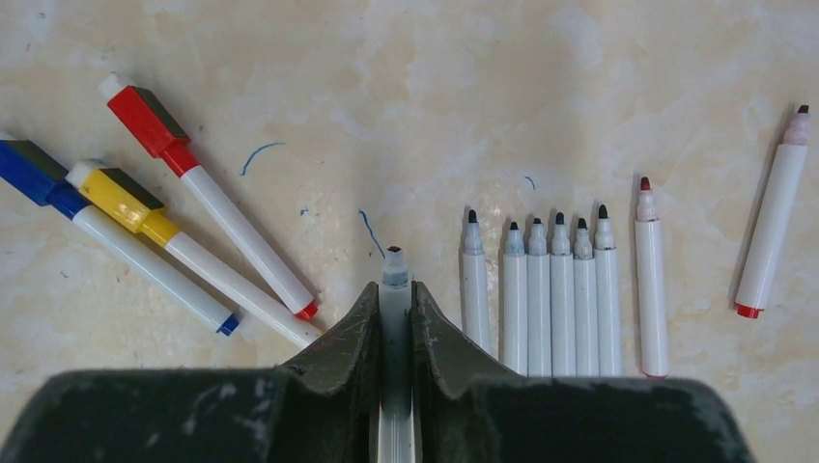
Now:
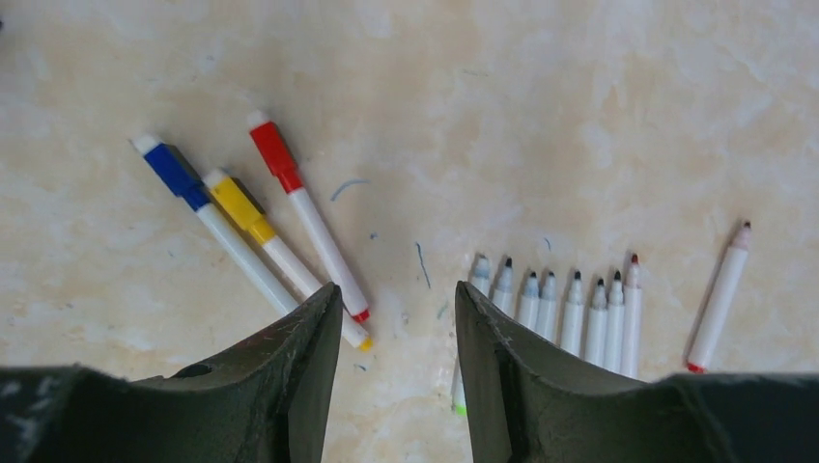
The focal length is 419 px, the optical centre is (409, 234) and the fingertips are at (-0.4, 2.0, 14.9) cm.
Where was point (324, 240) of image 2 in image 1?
[239, 227]
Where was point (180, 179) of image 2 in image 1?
[36, 183]
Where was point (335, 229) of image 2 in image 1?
[254, 210]
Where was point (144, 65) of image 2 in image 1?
out of view
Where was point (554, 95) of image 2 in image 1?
out of view
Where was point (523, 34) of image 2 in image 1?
out of view
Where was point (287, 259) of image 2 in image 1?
[198, 259]
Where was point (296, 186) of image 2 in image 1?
[190, 165]
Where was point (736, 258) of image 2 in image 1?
[791, 157]
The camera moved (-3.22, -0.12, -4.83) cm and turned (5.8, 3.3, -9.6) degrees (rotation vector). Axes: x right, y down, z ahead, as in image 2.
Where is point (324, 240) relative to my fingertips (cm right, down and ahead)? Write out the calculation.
In image 1: (239, 227)
Lens distortion: small
With the camera's turn undone = (239, 227) rotated by (-5.8, -3.3, 9.6) degrees = (210, 239)
Parallax in x = 210 - 324 = -114 px
Pixels from centre = 210 - 409 = -199 px
Depth = (focal length * move right - pixels from centre * move ahead) / parallax = (419 * (-3.22) - (-199) * (-4.83)) / (-114) = (-1349.18 - 961.17) / (-114) = -2310.35 / (-114) = 20.3 cm
Right of the camera = (x - centre x) * depth / focal length = (324 - 409) * 20.3 / 419 = -4.1 cm
Down from the camera = (y - centre y) * depth / focal length = (240 - 234) * 20.3 / 419 = 0.3 cm
From the fingertips = (right, down, depth) - fingertips = (-4.1, 0.3, 20.3) - (-0.4, 2.0, 14.9) = (-3.7, -1.7, 5.4) cm
Between the fingers? no
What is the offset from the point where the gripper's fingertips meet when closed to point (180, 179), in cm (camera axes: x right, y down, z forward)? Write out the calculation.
In image 1: (36, 183)
Lens distortion: small
With the camera's turn undone = (36, 183) rotated by (-5.8, -3.3, 9.6) degrees = (8, 158)
Parallax in x = 8 - 180 = -172 px
Pixels from centre = 8 - 409 = -401 px
Depth = (focal length * move right - pixels from centre * move ahead) / parallax = (419 * (-3.22) - (-401) * (-4.83)) / (-172) = (-1349.18 - 1936.83) / (-172) = -3286.01 / (-172) = 19.1 cm
Right of the camera ≈ -10.6 cm
Down from the camera ≈ -2.5 cm
From the fingertips = (right, down, depth) - fingertips = (-10.6, -2.5, 19.1) - (-0.4, 2.0, 14.9) = (-10.2, -4.5, 4.2) cm
Between the fingers? no
